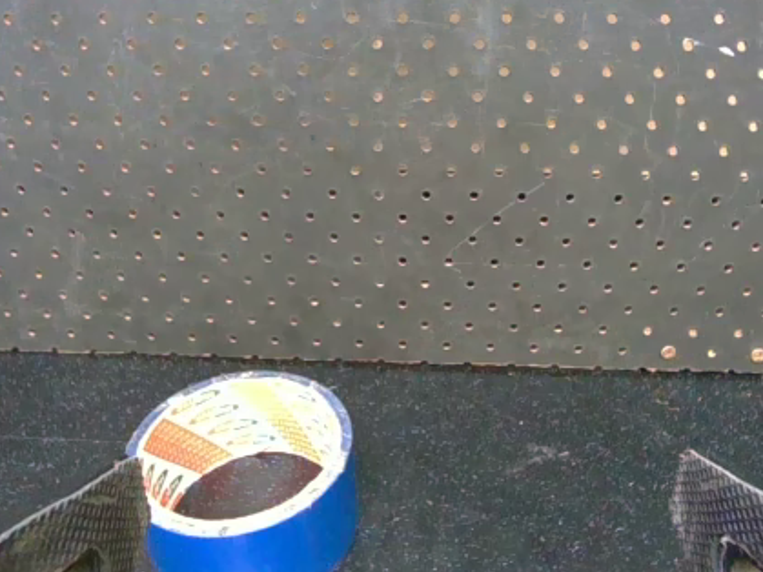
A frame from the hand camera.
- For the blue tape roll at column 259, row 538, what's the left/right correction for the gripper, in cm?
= 5.5 to the left
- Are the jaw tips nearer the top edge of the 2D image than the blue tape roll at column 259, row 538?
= yes
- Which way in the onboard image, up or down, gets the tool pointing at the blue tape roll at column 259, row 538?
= down
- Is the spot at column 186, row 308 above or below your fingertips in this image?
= above
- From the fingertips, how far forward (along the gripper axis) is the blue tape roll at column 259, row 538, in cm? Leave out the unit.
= 6.7
